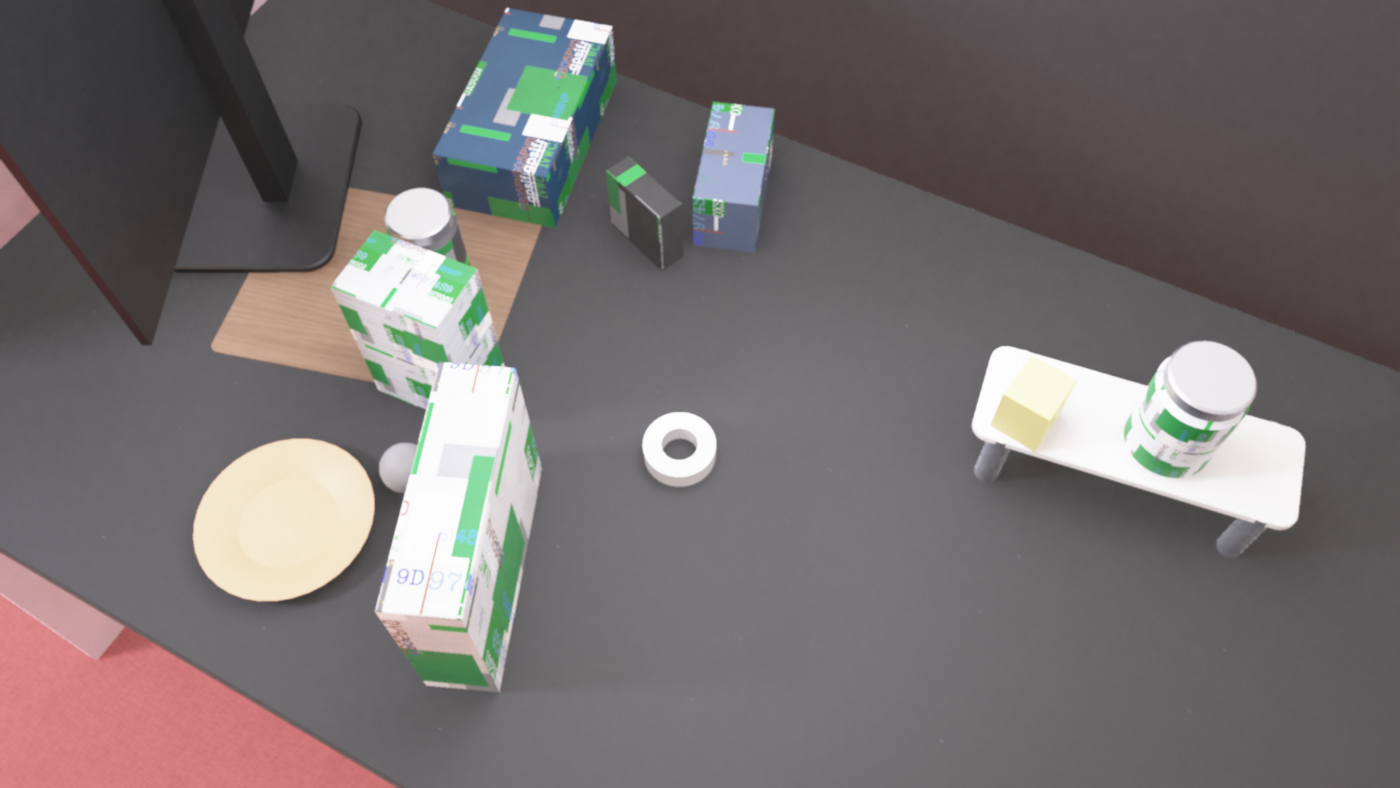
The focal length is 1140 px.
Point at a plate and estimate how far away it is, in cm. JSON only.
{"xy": [283, 519], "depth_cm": 96.8}
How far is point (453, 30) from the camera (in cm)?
128.6
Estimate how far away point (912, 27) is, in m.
1.223
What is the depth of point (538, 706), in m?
0.889
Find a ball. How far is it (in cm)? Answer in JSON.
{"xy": [397, 466], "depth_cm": 95.3}
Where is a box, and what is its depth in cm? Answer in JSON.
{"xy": [463, 530], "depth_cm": 78.8}
